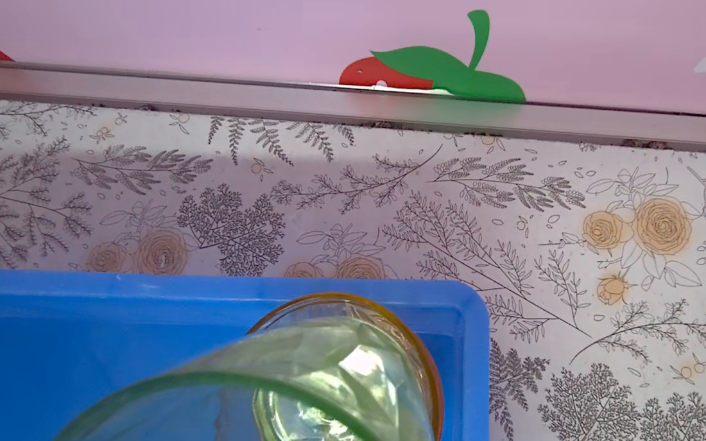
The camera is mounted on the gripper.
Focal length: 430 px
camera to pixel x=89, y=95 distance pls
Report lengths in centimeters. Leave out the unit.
41.1
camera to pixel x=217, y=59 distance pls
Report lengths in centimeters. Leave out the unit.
38.5
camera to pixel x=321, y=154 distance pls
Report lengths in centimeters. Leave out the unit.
34.4
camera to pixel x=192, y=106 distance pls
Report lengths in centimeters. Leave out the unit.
38.5
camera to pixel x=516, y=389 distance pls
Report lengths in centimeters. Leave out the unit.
25.9
